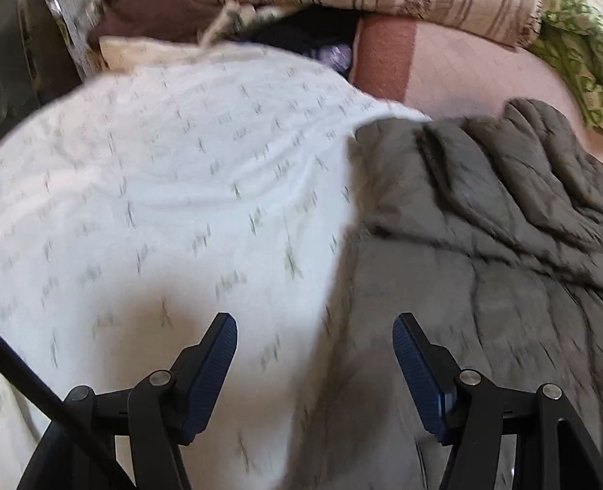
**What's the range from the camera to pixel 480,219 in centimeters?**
About 22.0 cm

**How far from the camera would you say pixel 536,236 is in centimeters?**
About 20.8 cm

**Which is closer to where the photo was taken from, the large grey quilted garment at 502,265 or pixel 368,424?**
Pixel 368,424

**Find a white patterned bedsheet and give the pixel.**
148,187

